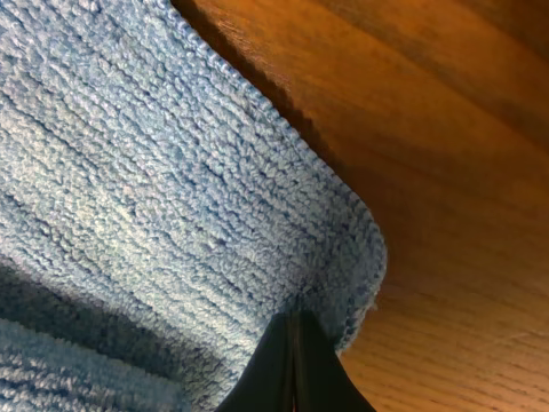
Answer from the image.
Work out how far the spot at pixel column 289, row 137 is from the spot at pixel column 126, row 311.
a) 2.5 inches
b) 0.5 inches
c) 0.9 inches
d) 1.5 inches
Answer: a
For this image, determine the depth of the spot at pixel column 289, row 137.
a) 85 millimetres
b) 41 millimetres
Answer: a
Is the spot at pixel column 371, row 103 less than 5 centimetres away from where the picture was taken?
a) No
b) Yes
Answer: a
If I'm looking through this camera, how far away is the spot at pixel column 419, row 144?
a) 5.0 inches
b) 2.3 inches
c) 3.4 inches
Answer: c
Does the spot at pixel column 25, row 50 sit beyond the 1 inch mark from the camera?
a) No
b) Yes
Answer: b
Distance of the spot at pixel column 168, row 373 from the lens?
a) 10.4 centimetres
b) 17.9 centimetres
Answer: a
